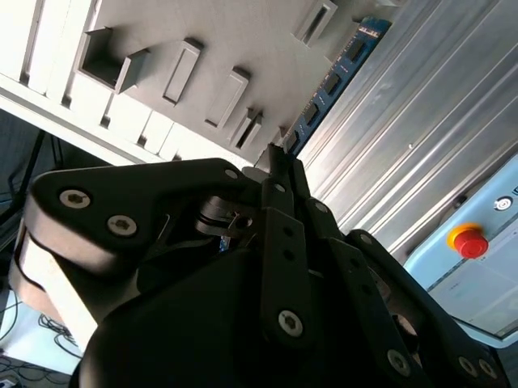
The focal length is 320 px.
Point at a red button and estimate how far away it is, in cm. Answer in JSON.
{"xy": [472, 246], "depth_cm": 32.1}
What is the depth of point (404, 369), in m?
0.07
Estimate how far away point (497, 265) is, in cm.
36.4
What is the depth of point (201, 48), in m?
0.28
